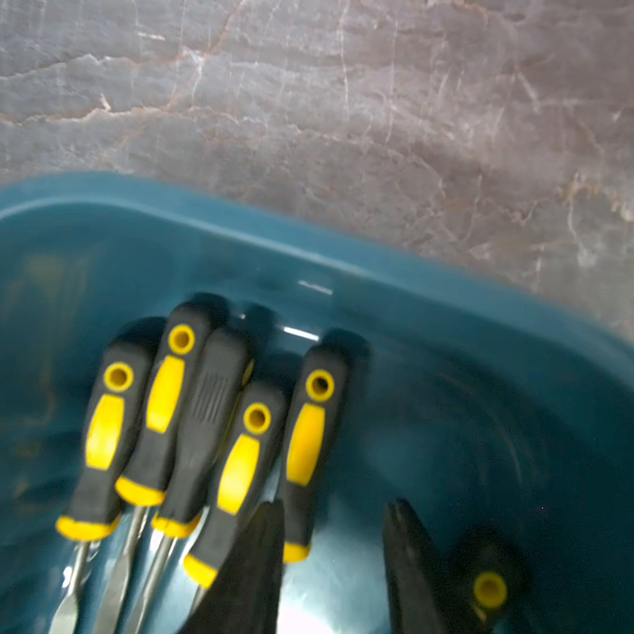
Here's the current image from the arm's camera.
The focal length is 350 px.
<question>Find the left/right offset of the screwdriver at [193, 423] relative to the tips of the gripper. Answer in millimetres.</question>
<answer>left: 43 mm</answer>
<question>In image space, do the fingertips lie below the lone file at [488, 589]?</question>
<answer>no</answer>
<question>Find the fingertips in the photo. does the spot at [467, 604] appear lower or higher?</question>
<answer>lower</answer>
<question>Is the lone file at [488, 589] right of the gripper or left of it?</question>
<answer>right</answer>
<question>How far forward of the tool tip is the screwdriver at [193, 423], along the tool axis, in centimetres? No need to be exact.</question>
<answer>2 cm</answer>
